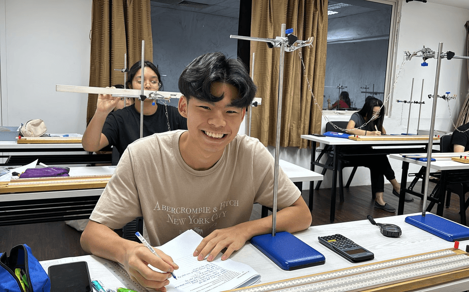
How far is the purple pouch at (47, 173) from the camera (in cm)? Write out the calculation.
Endpoints: (20, 173), (69, 171)
True size ≈ 26.4 cm
Apparent size = √((69 - 20)² + (173 - 171)²) = 49 px
Focal length ≈ 360 px
Depth = focal length · true size / apparent size = 360 · 26.4 / 49 = 194.0 cm
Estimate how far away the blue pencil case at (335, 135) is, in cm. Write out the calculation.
Endpoints: (323, 133), (349, 136)
True size ≈ 29.0 cm
Apparent size = √((349 - 323)² + (136 - 133)²) = 26 px
Depth = focal length · true size / apparent size = 360 · 29.0 / 26 = 401.5 cm
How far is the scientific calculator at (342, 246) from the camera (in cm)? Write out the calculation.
Endpoints: (318, 237), (374, 257)
True size ≈ 18.1 cm
Apparent size = √((374 - 318)² + (257 - 237)²) = 59 px
Depth = focal length · true size / apparent size = 360 · 18.1 / 59 = 110.4 cm
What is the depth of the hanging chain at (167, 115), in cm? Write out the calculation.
Endpoints: (165, 101), (169, 131)
True size ≈ 21.2 cm
Apparent size = √((169 - 165)² + (131 - 101)²) = 30 px
Depth = focal length · true size / apparent size = 360 · 21.2 / 30 = 254.4 cm
